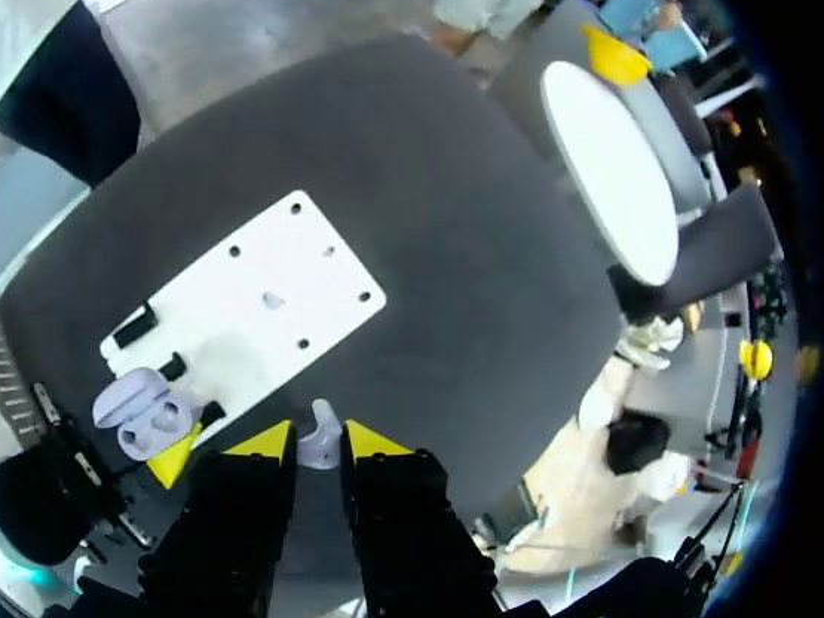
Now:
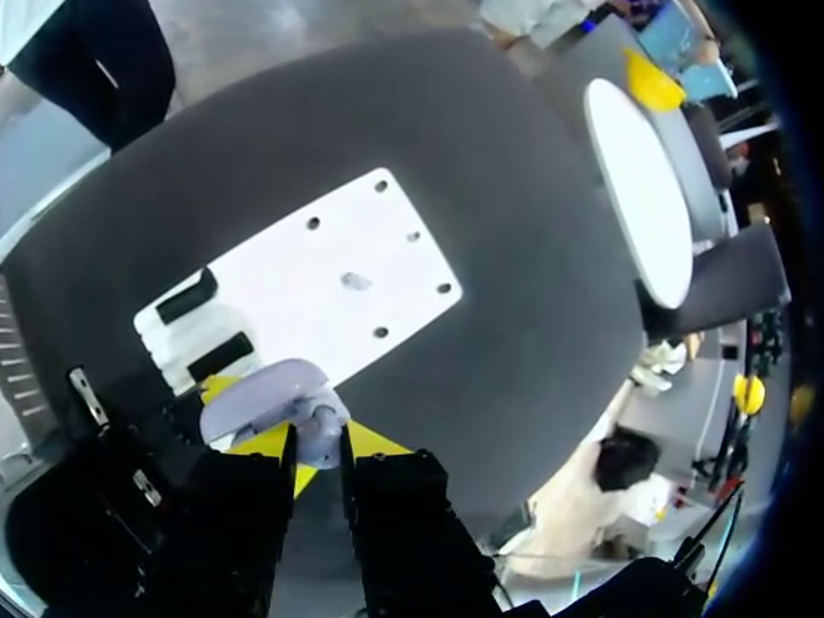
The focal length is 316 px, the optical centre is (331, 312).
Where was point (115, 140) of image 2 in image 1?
[92, 178]
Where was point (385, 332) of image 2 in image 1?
[306, 343]
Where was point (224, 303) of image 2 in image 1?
[169, 328]
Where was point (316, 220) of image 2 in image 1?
[236, 248]
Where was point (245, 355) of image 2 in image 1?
[184, 373]
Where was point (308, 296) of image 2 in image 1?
[235, 316]
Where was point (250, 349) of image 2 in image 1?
[185, 368]
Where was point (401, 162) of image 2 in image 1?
[320, 182]
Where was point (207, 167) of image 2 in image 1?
[148, 210]
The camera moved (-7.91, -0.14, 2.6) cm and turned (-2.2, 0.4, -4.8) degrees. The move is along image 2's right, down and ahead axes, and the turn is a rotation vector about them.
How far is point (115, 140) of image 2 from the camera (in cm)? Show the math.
Match in image 1: (92, 178)
Lens distortion: too large to triangulate
Estimated depth ≈ 59.1 cm
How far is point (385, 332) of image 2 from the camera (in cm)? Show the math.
Match in image 1: (306, 343)
Lens distortion: small
Without the rotation = (306, 343) rotated by (2.2, -0.4, 4.8) degrees = (302, 329)
Disparity in x = 302 - 385 = -83 px
Pixels from centre = 302 - 331 = -29 px
Depth = (focal length × move right - pixels from centre × move ahead) / disparity = (316 × (-7.91) - (-29) × 2.6) / (-83) = (-2499.56 - (-75.4)) / (-83) = -2424.16 / (-83) = 29.2 cm
